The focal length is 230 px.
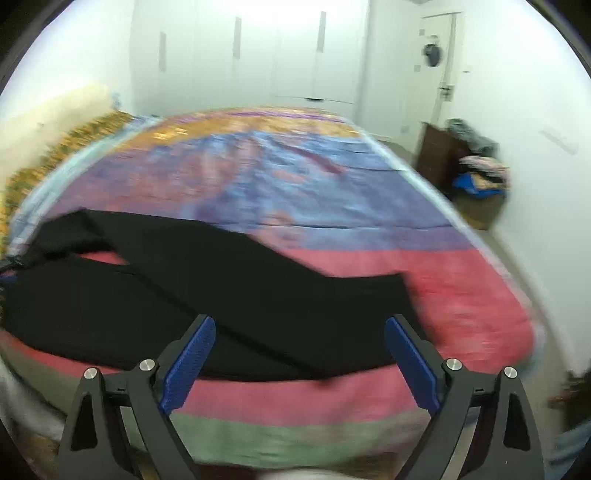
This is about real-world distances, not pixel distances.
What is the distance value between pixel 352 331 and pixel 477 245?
366 millimetres

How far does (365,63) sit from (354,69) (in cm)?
39.9

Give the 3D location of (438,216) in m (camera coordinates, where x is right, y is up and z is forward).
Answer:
(0.311, 0.083, 0.436)

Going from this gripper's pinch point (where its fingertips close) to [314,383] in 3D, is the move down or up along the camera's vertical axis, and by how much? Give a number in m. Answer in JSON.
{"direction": "down", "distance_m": 0.082}

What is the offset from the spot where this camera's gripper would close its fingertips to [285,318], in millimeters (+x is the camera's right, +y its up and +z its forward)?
(-15, -32, 108)

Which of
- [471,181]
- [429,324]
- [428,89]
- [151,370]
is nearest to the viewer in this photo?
[151,370]

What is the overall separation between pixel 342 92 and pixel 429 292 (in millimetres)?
2395

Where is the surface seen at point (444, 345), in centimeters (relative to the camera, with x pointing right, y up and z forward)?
(17.7, -11.2, 21.9)

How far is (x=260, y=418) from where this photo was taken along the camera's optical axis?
0.16 metres

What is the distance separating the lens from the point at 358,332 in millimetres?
229

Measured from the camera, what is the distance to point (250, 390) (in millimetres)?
172

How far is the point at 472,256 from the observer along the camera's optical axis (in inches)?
13.82

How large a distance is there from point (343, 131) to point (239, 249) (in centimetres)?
82.0

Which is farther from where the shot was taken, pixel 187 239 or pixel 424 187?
pixel 424 187

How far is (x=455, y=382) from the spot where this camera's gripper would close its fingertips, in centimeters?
9.1

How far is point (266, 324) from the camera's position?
23.0cm

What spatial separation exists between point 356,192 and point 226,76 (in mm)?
2205

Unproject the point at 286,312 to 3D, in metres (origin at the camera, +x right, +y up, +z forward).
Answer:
(-0.013, -0.065, 0.243)

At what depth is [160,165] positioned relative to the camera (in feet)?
1.87

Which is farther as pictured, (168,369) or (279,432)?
(279,432)

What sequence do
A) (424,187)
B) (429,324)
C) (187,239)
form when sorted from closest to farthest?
(429,324), (187,239), (424,187)

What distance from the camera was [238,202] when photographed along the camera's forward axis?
42.8 centimetres

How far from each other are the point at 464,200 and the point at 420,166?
54.1cm

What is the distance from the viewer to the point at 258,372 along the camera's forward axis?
184 mm

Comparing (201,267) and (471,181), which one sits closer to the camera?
(201,267)

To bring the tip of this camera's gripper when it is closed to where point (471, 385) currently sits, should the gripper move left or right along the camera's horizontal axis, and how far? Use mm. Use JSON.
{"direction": "right", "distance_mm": 58}

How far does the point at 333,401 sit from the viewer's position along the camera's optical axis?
0.17 metres
